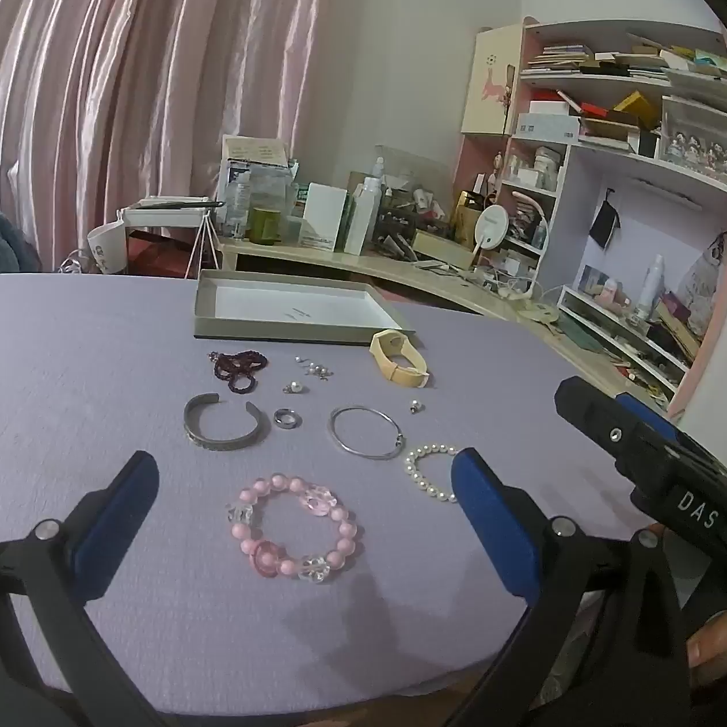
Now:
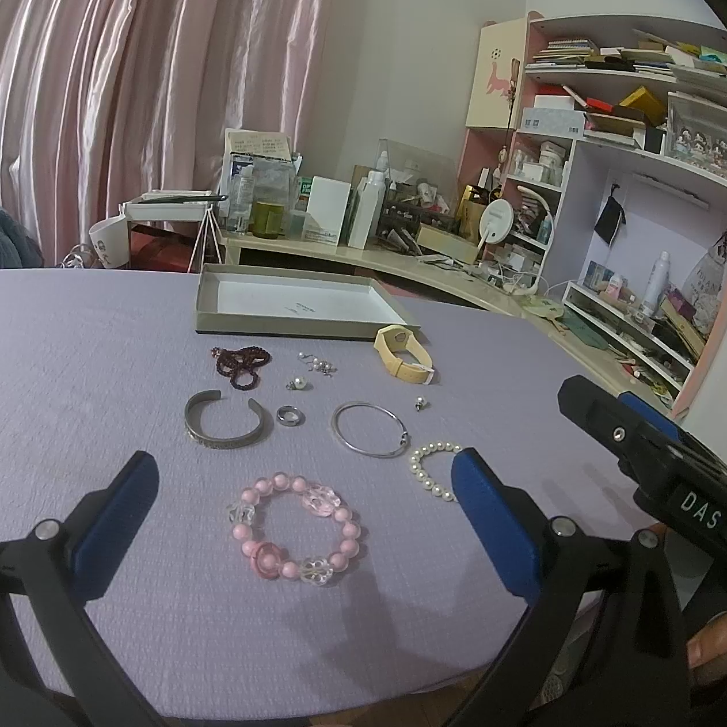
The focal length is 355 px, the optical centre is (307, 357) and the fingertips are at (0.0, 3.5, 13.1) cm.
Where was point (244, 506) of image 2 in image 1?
[243, 506]
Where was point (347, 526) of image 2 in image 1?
[344, 526]
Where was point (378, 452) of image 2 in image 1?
[374, 454]
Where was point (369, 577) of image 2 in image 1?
[365, 574]
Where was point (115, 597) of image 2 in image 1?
[116, 595]
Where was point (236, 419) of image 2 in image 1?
[234, 421]
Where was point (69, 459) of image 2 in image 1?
[70, 460]
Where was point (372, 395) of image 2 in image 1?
[367, 398]
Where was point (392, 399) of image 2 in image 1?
[388, 402]
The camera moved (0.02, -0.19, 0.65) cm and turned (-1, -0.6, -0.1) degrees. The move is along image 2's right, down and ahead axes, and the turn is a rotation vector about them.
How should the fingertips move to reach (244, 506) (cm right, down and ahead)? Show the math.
Match in image 1: (243, 506)
Lens distortion: small
Corrected for the turn = (243, 506) rotated by (1, 0.6, 0.1) degrees = (247, 498)
Parallax in y = 498 − 506 = -8 px, too small to triangulate
Estimated depth ≈ 21.6 cm
Right of the camera ≈ -4.1 cm
Down from the camera ≈ 9.8 cm
From the fingertips = (right, down, depth) − fingertips = (-4.1, 9.8, 21.6) − (0.0, 3.5, 13.1) = (-4.1, 6.3, 8.5) cm
If I closed now, would that point be between the fingertips? no
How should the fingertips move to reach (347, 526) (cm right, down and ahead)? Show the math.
Match in image 1: (344, 526)
Lens distortion: too large to triangulate
Estimated depth ≈ 21.1 cm
Right of the camera ≈ 2.7 cm
Down from the camera ≈ 11.0 cm
From the fingertips = (right, down, depth) − fingertips = (2.7, 11.0, 21.1) − (0.0, 3.5, 13.1) = (2.7, 7.5, 8.0) cm
If I closed now, would that point be between the fingertips? no
